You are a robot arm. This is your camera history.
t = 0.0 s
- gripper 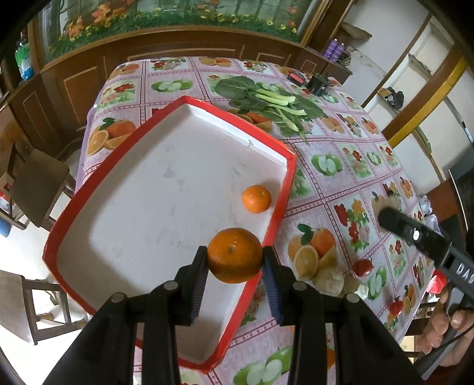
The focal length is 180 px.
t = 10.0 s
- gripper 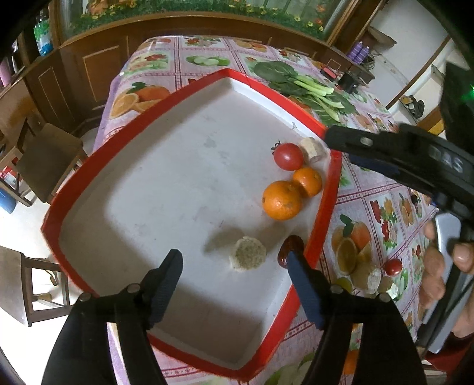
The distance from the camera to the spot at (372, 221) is 22 centimeters.
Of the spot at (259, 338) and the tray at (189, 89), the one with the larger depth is the tray at (189, 89).
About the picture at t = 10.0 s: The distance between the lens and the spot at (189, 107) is 19 centimeters.
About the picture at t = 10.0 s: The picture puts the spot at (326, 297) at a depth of 7 centimeters.
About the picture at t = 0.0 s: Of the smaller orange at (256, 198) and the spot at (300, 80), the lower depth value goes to the smaller orange at (256, 198).
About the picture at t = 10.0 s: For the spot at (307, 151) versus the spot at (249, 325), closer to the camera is the spot at (249, 325).
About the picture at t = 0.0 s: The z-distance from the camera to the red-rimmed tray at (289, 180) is 23 centimeters.
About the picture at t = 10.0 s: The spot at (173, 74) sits 22 centimeters from the camera.
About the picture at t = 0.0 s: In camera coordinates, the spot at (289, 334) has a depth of 17 centimeters.
